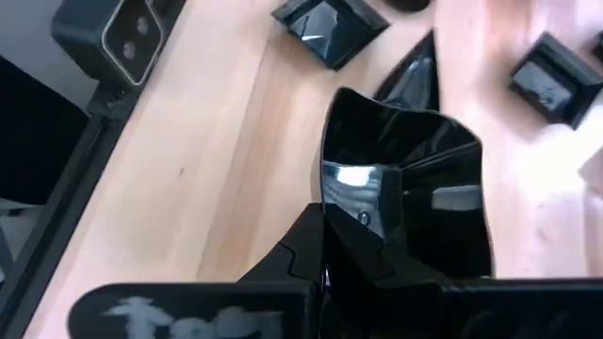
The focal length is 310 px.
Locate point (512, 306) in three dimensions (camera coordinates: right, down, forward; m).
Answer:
(0.025, 0.016, 0.036)

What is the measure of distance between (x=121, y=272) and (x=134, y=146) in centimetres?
7.3

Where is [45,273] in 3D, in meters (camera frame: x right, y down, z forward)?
(-0.132, 0.055, 0.159)

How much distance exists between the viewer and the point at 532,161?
224mm

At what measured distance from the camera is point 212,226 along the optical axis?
180 millimetres

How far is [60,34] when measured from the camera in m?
0.145

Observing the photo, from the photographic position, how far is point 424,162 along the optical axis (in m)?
0.149

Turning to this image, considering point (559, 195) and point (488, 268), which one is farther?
point (559, 195)

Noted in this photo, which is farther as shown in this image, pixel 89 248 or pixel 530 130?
pixel 530 130

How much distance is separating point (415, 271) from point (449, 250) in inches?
3.58

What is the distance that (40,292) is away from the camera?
15.7 centimetres

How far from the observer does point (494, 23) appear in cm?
25.7

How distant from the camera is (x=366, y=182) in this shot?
151 millimetres

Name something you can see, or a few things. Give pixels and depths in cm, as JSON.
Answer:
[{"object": "deep wavy-rimmed dish", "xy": [405, 179], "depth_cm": 15.4}]

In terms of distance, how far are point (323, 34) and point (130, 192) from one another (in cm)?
16.4

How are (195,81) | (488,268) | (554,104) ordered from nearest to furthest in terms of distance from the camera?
1. (488,268)
2. (195,81)
3. (554,104)

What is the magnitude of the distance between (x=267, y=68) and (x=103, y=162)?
0.119 m

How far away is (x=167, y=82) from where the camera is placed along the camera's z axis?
0.200 m
